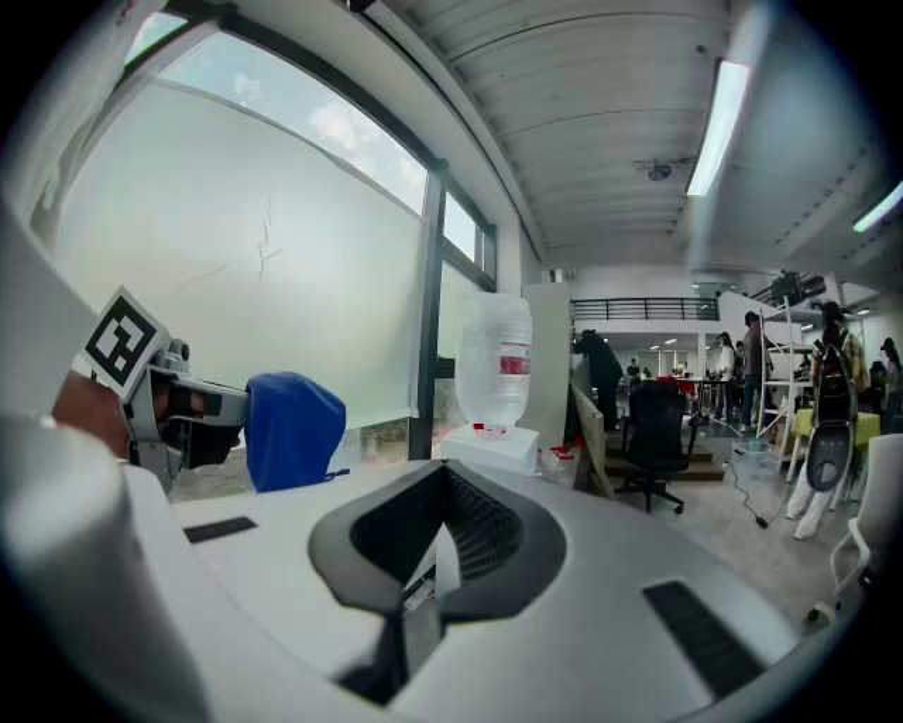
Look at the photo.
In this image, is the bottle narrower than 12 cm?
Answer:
nope
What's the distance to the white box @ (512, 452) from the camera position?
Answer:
Maybe 58.2 cm.
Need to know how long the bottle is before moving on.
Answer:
Roughly 42.4 cm.
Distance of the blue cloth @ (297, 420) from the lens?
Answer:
Approximately 17.1 cm.
